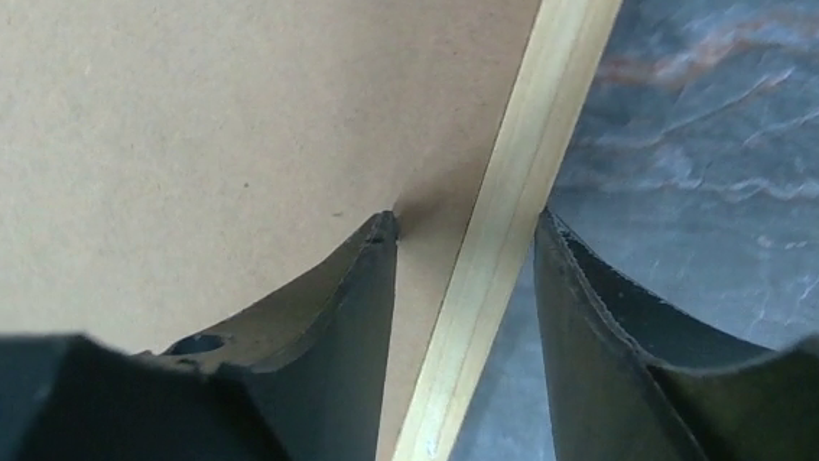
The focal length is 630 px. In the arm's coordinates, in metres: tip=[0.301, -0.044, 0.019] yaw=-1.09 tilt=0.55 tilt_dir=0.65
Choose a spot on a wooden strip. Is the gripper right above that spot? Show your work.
Wooden strip: pixel (455, 359)
Going straight down, the gripper lands at: (466, 212)
Gap right in the picture ≈ -0.003 m
Gap up in the picture ≈ -0.044 m
Picture right, in the arm's axes = (cos(yaw), sin(yaw)) = (cos(-1.09), sin(-1.09)) = (0.462, -0.887)
Picture up, in the arm's axes = (-sin(yaw), cos(yaw)) = (0.887, 0.462)
Move = gap right × picture right + gap up × picture up = -0.003 × (0.462, -0.887) + (-0.044) × (0.887, 0.462) = (-0.040, -0.018) m
New position = tip + move = (0.301, -0.044) + (-0.040, -0.018) = (0.261, -0.062) m
Distance to move = √((-0.040)² + (-0.018)²) = 0.044 m
Lined up (within 0.02 m)? 0.044 ≥ 0.02, so no
